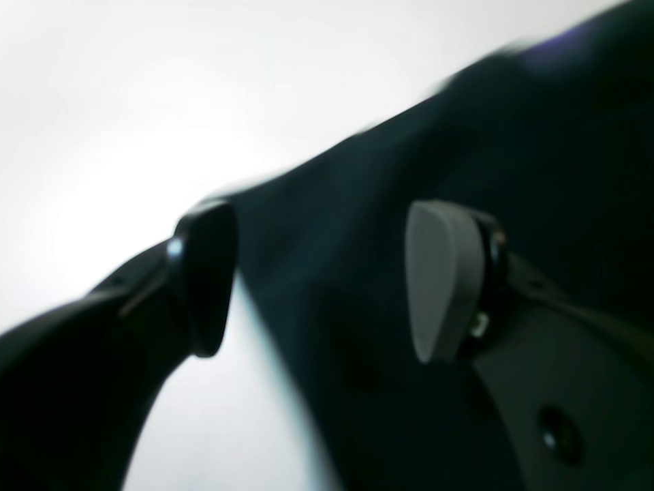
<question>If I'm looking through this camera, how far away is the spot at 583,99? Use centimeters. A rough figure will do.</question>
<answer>21 centimeters</answer>
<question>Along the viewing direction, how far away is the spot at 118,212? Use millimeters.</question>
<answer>214 millimeters</answer>
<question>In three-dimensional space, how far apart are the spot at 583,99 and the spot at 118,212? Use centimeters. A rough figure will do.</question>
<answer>27 centimeters</answer>
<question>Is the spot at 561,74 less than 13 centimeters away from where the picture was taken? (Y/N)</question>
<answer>N</answer>
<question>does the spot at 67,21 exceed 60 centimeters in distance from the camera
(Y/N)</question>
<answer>N</answer>
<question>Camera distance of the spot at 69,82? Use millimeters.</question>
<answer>245 millimeters</answer>
